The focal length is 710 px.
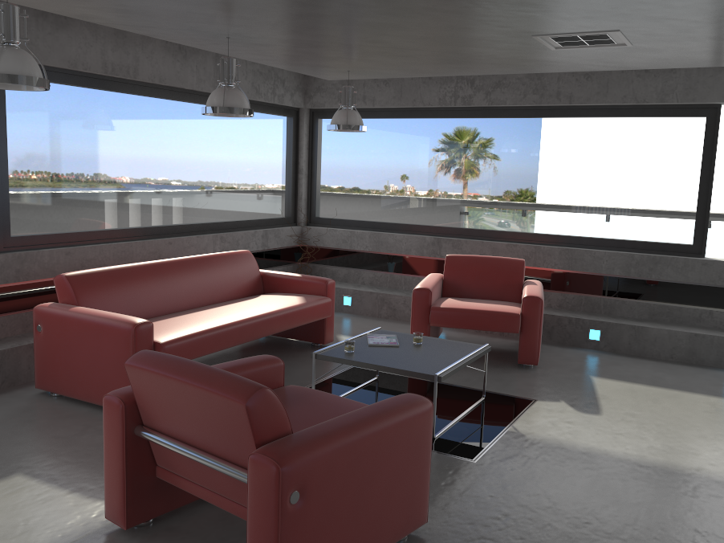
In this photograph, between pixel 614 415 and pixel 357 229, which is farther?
pixel 357 229

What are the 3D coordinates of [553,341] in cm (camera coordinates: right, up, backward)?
(199, -73, -742)

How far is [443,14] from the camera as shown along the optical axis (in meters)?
4.26

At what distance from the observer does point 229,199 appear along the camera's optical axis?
26.6 feet

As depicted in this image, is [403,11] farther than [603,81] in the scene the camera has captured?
No

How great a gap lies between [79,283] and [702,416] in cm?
471

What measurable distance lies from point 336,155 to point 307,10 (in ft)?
15.7

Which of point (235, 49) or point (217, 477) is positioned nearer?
point (217, 477)

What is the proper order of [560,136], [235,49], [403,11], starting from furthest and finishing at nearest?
1. [560,136]
2. [235,49]
3. [403,11]

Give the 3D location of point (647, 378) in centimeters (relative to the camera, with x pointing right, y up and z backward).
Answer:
(249, -93, -623)

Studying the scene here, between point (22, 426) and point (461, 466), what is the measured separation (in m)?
2.80

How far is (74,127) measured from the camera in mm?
6168

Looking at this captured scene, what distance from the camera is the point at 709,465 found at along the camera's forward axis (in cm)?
437

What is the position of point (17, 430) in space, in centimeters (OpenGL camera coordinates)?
(-219, -101, -448)

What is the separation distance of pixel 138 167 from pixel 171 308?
170 cm

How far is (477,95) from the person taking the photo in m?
7.92

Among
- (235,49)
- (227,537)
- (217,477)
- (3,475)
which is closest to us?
(217,477)

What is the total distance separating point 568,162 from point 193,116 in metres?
4.03

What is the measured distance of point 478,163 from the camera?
8.19 metres

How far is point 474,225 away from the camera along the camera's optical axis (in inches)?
327

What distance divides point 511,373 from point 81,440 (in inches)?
141

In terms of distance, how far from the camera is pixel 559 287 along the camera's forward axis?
772 cm

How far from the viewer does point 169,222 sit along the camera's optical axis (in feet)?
24.0
